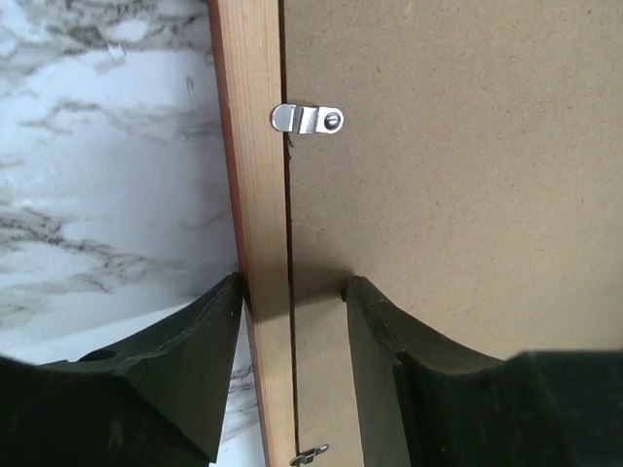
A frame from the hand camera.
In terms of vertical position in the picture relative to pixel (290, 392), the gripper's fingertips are further up.
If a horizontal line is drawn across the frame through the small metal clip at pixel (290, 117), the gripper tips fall below it.
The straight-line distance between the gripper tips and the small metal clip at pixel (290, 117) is 6.6 cm.
